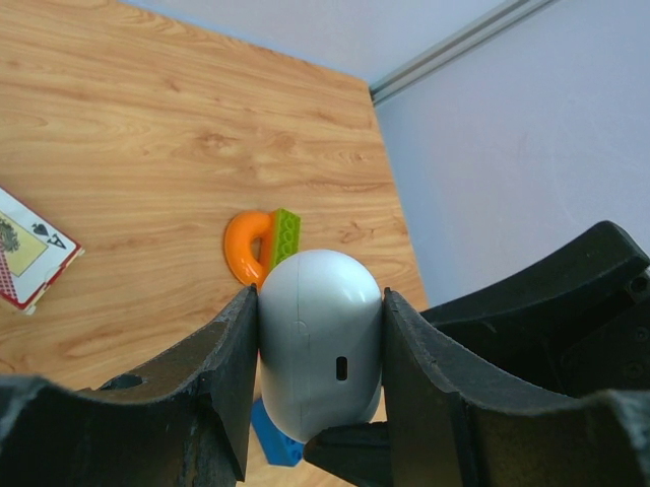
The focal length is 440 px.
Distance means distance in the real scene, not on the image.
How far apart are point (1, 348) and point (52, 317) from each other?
0.128 ft

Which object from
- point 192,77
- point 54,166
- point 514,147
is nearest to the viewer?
point 54,166

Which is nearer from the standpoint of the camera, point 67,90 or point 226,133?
point 67,90

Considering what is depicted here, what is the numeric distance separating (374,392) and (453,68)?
725 mm

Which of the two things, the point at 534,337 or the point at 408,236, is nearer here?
the point at 534,337

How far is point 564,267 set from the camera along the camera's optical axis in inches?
6.10

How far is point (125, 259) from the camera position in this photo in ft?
1.302

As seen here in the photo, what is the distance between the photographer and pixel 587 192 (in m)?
0.626

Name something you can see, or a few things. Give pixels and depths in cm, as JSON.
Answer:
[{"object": "case", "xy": [320, 335], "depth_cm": 12.6}]

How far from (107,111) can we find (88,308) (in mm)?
192

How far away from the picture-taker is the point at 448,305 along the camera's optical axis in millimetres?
165

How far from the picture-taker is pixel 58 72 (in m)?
0.397

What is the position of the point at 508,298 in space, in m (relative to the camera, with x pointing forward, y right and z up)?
(0.157, 0.066, -0.020)

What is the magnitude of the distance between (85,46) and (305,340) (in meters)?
0.433

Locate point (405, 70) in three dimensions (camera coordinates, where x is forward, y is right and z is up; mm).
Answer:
(777, 143, 306)

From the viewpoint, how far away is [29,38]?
387 mm

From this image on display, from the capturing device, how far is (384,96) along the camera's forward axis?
0.822m

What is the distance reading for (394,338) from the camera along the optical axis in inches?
4.68
